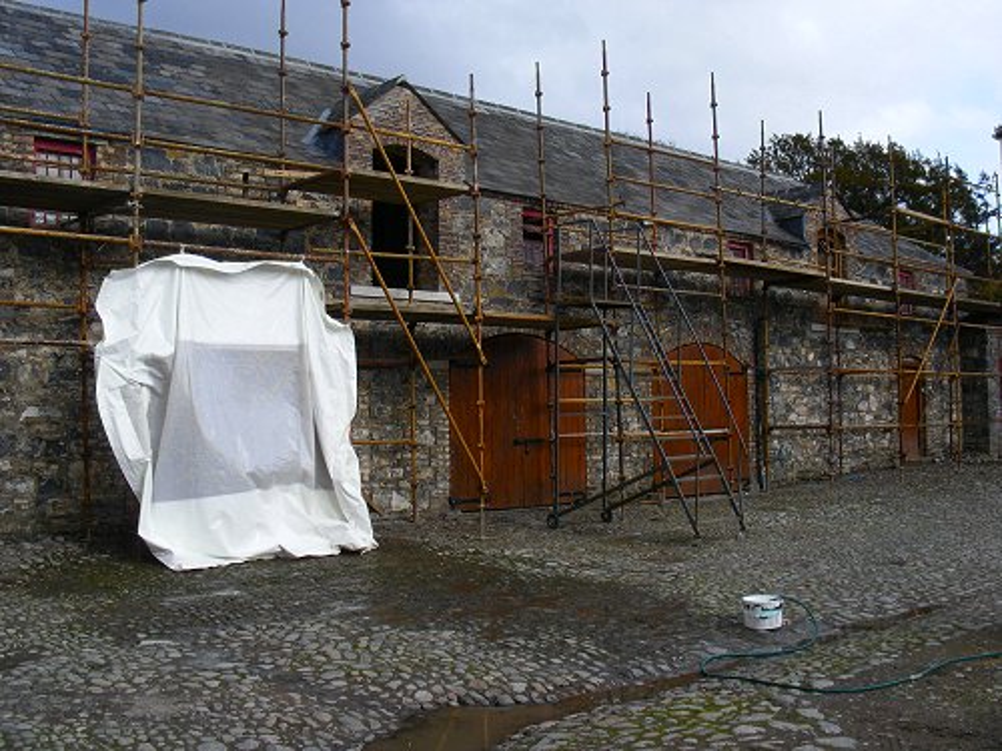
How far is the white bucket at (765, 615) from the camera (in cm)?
662.5
